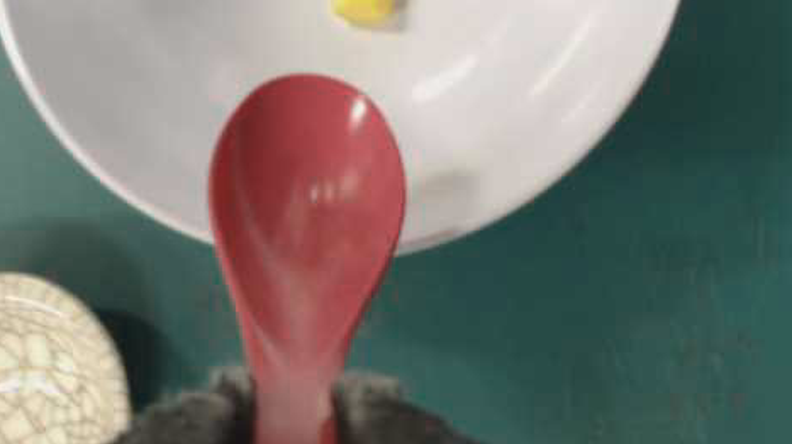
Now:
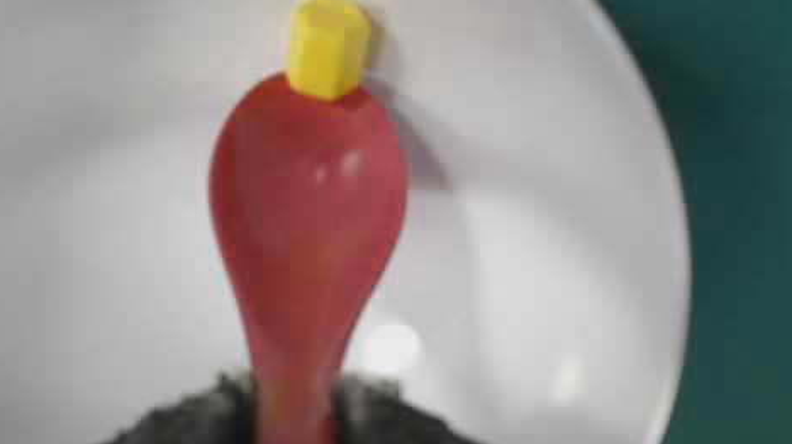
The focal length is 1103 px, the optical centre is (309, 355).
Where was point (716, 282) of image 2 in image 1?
[711, 8]
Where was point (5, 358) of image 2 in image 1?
[121, 7]
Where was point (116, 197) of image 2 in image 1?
out of view
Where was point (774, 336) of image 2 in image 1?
[759, 55]
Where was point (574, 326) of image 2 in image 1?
out of view
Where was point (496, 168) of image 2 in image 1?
out of view
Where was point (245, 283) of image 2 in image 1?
moved
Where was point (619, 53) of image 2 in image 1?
out of view
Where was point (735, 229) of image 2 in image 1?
out of view
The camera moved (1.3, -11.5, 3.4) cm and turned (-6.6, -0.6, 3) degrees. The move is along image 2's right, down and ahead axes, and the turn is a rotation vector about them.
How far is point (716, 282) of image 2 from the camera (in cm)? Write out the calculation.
Same point in image 1: (711, 8)
Lens distortion: small
Without the rotation = (711, 8) rotated by (6.6, 0.6, -3) degrees = (720, -162)
Parallax in y = -162 - 282 = -444 px
Pixels from centre = -162 - 355 = -517 px
Depth = (focal length × move down - pixels from centre × move ahead) / parallax = (1103 × (-11.5) - (-517) × 3.4) / (-444) = (-12684.5 - (-1757.8)) / (-444) = -10926.7 / (-444) = 24.6 cm
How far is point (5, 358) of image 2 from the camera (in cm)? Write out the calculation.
Same point in image 1: (121, 7)
Lens distortion: small
Without the rotation = (121, 7) rotated by (6.6, 0.6, -3) degrees = (103, -127)
Parallax in y = -127 - 358 = -485 px
Pixels from centre = -127 - 355 = -482 px
Depth = (focal length × move down - pixels from centre × move ahead) / parallax = (1103 × (-11.5) - (-482) × 3.4) / (-485) = (-12684.5 - (-1638.8)) / (-485) = -11045.7 / (-485) = 22.8 cm
